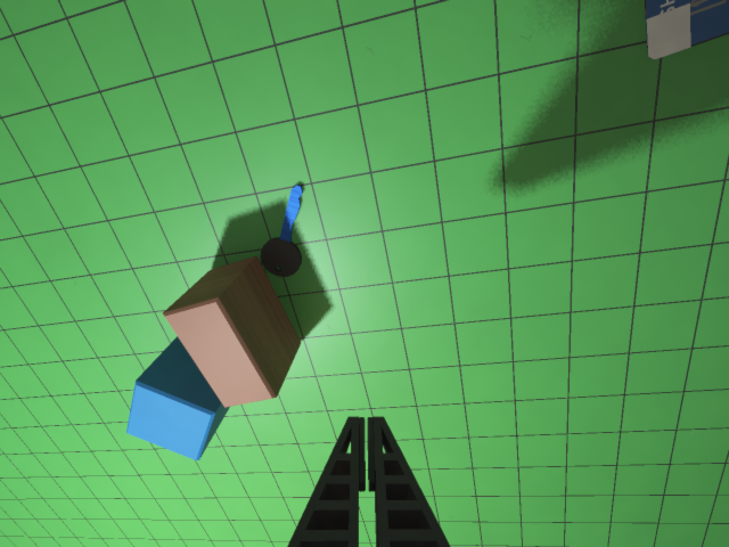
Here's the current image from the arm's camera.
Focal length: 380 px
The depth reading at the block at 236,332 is 184mm.
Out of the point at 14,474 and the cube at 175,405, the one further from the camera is the point at 14,474.
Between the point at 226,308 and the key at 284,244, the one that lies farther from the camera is the key at 284,244.
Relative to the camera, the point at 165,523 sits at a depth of 362mm.
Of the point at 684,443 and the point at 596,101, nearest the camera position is the point at 596,101.
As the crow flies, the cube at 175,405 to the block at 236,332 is 71mm.
